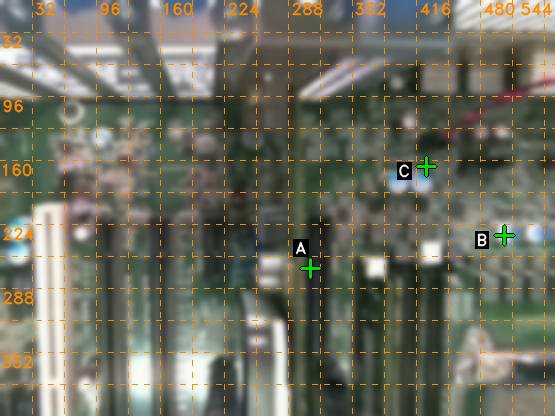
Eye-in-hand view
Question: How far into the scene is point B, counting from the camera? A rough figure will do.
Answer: 23 cm

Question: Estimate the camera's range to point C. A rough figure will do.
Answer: 23 cm

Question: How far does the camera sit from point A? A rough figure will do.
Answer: 22 cm

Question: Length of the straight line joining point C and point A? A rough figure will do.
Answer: 6 cm

